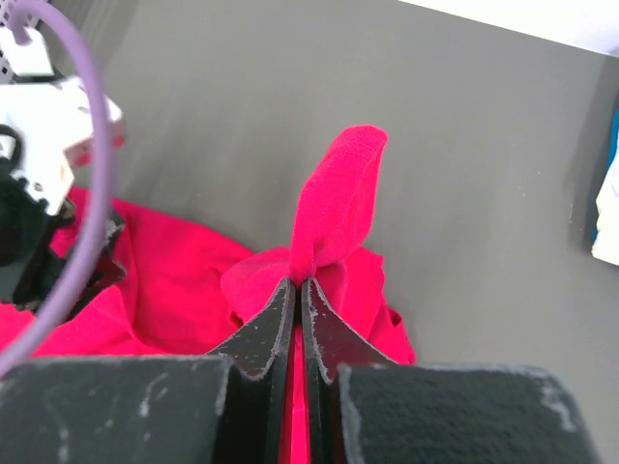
**At what distance from the camera does the point at (502, 125) appear? No need to be exact. Use a full sentence.**
From where the picture was taken, the point at (502, 125) is about 381 mm away.

**What's the depth of the point at (243, 90) in this frame? No need to be exact. Use a full sentence.**
The point at (243, 90) lies at roughly 388 mm from the camera.

**Measure the straight-line distance from the point at (243, 90) to the pinched cloth near (338, 198). No need to be exact. Use a full sentence.**
Taking depth into account, the point at (243, 90) and the pinched cloth near (338, 198) are 283 mm apart.

